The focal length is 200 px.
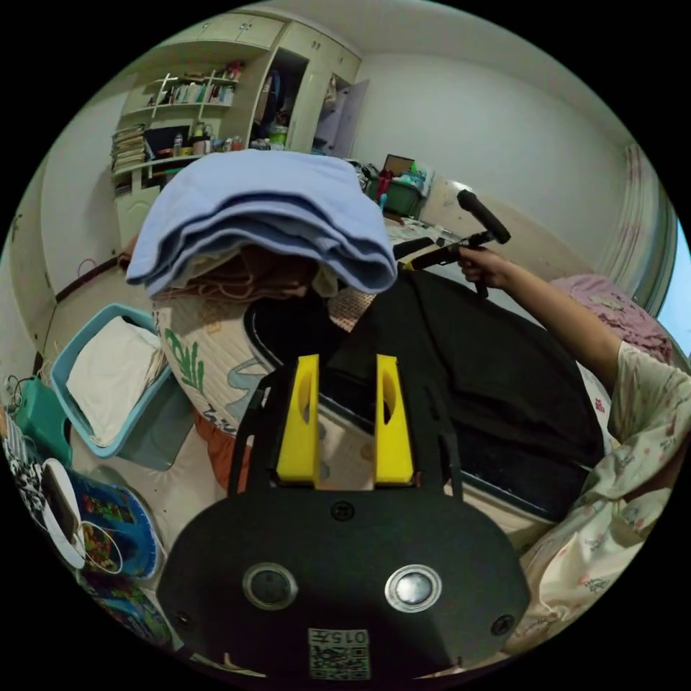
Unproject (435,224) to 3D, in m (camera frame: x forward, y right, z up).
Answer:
(1.849, 0.968, 1.409)

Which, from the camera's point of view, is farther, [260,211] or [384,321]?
[384,321]

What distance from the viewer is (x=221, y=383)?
22.8cm

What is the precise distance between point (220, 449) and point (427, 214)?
8.469ft

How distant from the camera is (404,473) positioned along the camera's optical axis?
61mm

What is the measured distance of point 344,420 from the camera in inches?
6.19

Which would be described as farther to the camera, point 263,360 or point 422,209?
point 422,209

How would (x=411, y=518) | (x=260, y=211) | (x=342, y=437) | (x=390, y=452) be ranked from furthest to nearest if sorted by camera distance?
(x=342, y=437)
(x=260, y=211)
(x=390, y=452)
(x=411, y=518)

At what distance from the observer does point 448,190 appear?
5.287 ft

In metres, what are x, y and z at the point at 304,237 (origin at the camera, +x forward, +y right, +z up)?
(0.137, -0.033, 0.088)

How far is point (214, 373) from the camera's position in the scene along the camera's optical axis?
0.230 m

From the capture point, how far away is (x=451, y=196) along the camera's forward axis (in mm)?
1622

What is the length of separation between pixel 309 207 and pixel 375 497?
0.543 ft

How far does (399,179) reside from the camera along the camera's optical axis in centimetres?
156.5

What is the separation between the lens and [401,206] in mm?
1724

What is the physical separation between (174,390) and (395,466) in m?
0.578

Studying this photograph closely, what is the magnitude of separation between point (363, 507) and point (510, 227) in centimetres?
259.6

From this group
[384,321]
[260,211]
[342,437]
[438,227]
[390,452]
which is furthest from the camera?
[438,227]

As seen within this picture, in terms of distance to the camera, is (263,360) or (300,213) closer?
(300,213)

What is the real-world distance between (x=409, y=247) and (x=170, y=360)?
741 mm

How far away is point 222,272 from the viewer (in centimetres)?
17.3

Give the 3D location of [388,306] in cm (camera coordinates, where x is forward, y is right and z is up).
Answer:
(27.7, 5.7, 6.5)

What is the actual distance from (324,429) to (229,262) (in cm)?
18.8
